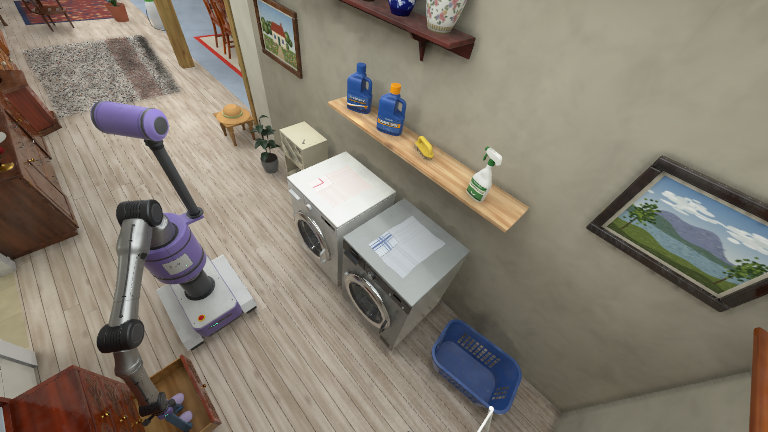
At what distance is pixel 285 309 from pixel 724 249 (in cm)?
244.7

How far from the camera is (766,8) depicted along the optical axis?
0.716m

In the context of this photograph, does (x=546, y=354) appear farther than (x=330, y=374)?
No

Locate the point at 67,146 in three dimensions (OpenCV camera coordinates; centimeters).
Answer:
(-355.6, -78.1, 316.0)

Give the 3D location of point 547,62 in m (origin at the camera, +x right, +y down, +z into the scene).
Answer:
(0.642, -0.603, 1.105)

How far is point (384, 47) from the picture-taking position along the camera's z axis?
1644 mm

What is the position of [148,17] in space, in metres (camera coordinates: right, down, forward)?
(-4.918, -4.145, 5.874)

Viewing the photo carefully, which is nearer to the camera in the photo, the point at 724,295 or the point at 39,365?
the point at 724,295

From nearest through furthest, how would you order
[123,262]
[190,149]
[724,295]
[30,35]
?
[724,295] → [123,262] → [190,149] → [30,35]

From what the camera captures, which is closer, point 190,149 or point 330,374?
point 330,374

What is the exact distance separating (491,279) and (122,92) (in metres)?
5.334

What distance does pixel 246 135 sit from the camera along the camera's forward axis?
12.089ft

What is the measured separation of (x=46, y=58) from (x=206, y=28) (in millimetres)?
2613

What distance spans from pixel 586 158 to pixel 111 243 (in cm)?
350.4

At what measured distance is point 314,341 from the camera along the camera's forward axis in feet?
7.016

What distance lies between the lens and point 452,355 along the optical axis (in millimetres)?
2191

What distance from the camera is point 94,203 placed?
2709mm

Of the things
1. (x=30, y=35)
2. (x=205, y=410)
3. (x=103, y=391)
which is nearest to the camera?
(x=103, y=391)

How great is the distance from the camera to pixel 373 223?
186.7cm

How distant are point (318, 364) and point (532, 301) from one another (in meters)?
1.526

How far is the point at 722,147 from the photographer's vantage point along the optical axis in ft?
2.884

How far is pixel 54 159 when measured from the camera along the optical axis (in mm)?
3011

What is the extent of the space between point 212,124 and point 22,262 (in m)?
2.268
